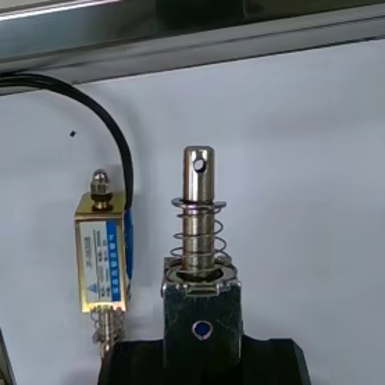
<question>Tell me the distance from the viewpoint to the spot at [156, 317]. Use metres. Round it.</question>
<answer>About 0.18 metres</answer>
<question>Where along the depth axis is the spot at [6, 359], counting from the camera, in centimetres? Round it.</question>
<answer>About 18 centimetres</answer>
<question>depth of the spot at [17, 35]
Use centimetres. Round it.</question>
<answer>About 12 centimetres</answer>
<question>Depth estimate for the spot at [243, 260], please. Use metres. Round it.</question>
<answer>About 0.17 metres</answer>
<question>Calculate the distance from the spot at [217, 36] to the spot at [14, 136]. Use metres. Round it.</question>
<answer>About 0.07 metres</answer>
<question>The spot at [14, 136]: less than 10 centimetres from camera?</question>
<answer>No</answer>
